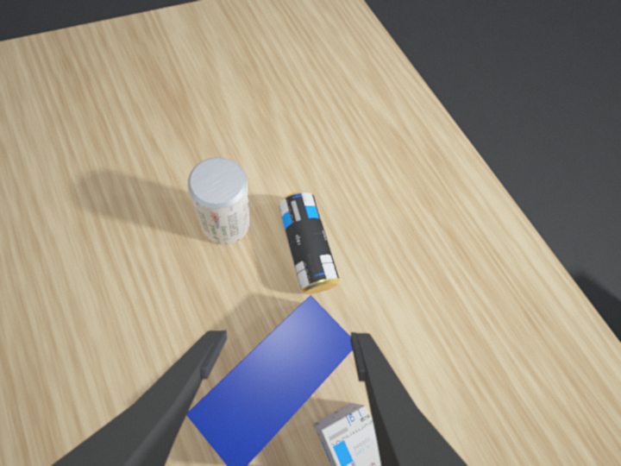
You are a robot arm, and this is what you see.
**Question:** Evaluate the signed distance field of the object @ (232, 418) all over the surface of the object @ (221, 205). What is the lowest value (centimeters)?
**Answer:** 12.6

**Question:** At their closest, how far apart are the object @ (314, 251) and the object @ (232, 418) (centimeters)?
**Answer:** 0.9

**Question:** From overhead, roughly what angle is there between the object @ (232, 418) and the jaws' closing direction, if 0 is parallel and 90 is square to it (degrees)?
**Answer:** 45

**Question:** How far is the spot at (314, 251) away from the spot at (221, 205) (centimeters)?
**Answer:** 13.3

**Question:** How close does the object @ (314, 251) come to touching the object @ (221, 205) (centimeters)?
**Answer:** 4.3

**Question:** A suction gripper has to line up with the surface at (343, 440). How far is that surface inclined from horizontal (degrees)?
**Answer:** 0

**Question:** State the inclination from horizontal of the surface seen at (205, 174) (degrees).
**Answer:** 0

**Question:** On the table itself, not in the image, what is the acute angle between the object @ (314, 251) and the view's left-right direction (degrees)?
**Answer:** 74

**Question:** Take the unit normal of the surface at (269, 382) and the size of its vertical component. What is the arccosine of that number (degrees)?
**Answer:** 0

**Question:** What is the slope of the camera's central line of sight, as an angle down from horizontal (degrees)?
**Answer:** 66

